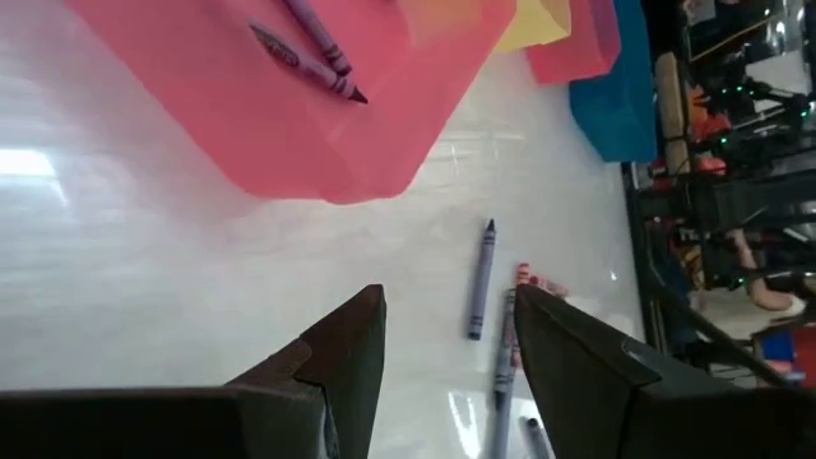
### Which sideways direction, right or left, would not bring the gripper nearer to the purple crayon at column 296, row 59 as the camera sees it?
Right.

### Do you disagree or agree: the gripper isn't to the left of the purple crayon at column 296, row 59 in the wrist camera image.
Agree.

